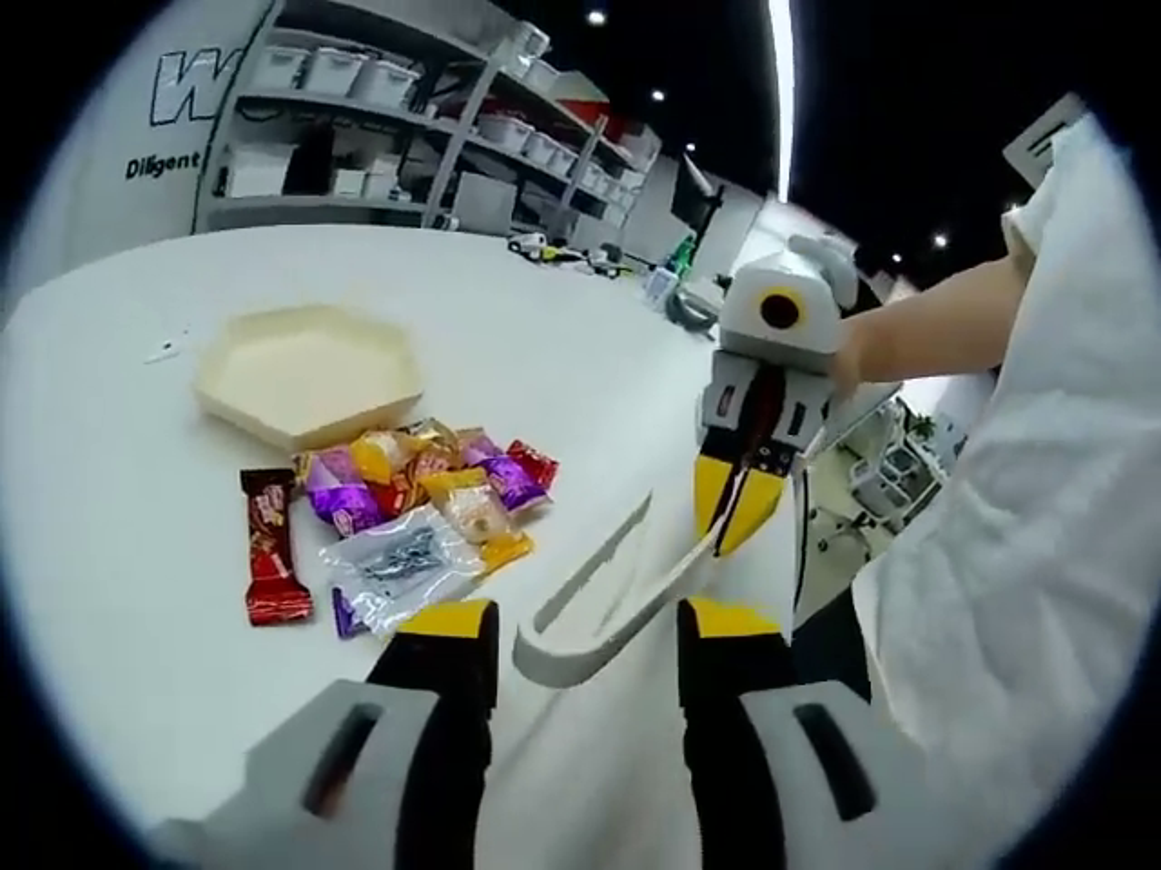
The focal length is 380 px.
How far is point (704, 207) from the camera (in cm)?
181.9
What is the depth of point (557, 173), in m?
2.72
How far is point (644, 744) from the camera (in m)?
0.15
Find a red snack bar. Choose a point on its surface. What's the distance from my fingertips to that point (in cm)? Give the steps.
Where the fingertips would meet: at (580, 581), depth ~ 12.4 cm
Red snack bar: at (541, 470), depth ~ 29.6 cm
Forward = object depth - fingertip depth = 29.6 - 12.4 = 17.2 cm
Right of the fingertips ~ -3.3 cm
Down from the fingertips ~ -2.2 cm
Total distance = sqrt(forward**2 + right**2 + down**2) = sqrt(17.2**2 + (-3.3)**2 + (-2.2)**2) = 17.7 cm
